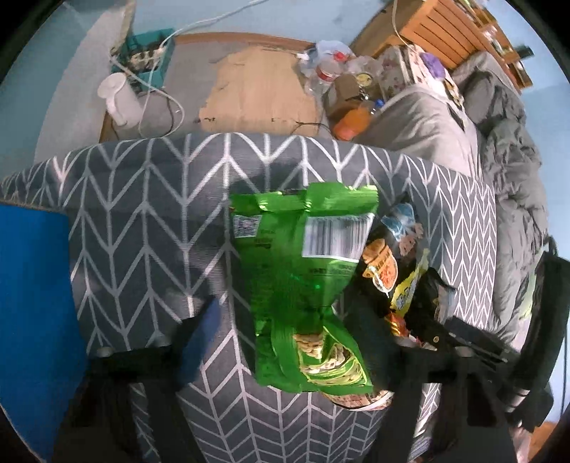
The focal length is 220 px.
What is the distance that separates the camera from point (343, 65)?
2.238 feet

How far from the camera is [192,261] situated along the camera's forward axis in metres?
0.13

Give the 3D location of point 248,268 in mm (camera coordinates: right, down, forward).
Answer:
(-18, 14, 107)

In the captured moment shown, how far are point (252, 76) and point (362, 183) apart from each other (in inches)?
40.35

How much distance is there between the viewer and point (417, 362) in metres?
0.06

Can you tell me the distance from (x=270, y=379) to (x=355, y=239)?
0.10 metres

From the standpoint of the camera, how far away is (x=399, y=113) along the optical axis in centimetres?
66.2

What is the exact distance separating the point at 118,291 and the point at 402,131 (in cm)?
91.2

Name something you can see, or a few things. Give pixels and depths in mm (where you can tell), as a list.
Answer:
- patterned cloth (142, 221): 119 mm
- grey blanket (499, 150)
- green bag (306, 285): 90 mm

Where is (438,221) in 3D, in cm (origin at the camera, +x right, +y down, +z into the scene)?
(16.7, -2.0, 19.3)

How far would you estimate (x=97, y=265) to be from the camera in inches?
4.26

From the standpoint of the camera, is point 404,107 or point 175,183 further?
point 404,107

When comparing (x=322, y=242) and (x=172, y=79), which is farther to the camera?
(x=172, y=79)

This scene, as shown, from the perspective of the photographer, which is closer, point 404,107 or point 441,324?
point 441,324

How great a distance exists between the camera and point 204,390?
13.0cm

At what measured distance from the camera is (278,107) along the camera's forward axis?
0.87 metres

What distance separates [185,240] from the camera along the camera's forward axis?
0.13 meters

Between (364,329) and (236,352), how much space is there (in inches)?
3.72
